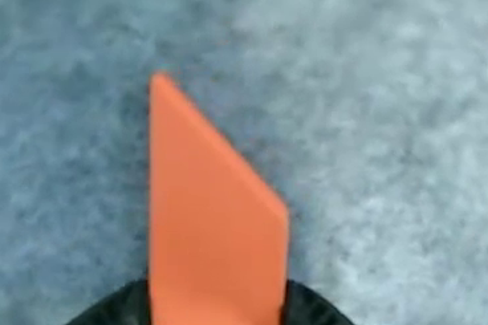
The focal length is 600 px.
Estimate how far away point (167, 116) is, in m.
0.105
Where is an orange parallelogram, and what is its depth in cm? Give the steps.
Pixel: (219, 223)
Edges: (150, 258), (285, 258)
Span in pixels = 285 - 150 = 135 px
Real span ~ 2.4 cm
Depth = focal length * real span / span in pixels = 600 * 2.4 / 135 = 10.7 cm
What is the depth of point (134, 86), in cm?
11.0
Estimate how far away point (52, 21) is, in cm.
10.7
